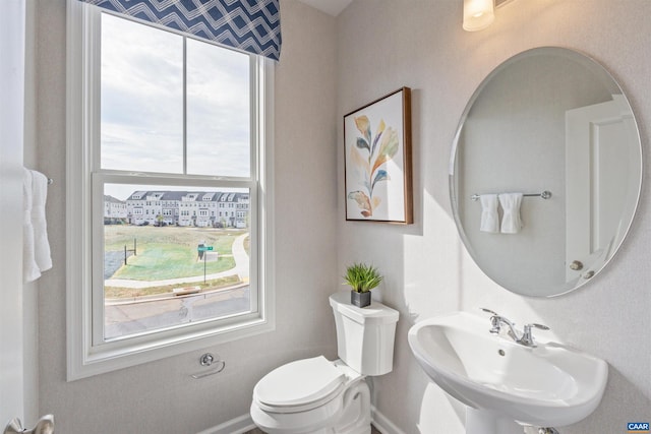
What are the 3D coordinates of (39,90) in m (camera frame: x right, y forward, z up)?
(-1.21, 1.28, 0.53)

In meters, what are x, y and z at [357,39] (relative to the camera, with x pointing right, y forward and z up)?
(0.20, 1.92, 1.13)

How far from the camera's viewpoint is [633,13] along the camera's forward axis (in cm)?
87

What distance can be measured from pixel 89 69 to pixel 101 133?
11.3 inches

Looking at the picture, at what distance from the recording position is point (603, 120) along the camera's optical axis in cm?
94

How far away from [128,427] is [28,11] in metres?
1.88

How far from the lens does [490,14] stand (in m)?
1.12

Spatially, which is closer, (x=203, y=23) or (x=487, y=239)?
(x=487, y=239)

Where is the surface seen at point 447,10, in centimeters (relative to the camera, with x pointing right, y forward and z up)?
(55, 137, 94)

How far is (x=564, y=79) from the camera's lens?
3.35 ft

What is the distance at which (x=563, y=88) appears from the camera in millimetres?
1029

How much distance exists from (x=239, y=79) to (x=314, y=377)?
1.76 metres

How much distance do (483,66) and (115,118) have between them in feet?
5.63

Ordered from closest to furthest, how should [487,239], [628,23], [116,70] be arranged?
[628,23] < [487,239] < [116,70]

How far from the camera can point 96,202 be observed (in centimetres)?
145

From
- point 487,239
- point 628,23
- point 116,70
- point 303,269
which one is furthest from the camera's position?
point 303,269

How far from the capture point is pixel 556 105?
3.43 feet

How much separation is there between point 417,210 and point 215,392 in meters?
1.50

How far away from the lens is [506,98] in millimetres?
1176

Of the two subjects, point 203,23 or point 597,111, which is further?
point 203,23

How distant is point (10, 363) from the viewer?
1.72 ft

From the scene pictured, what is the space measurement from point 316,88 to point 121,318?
176 cm

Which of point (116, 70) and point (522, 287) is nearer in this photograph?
point (522, 287)
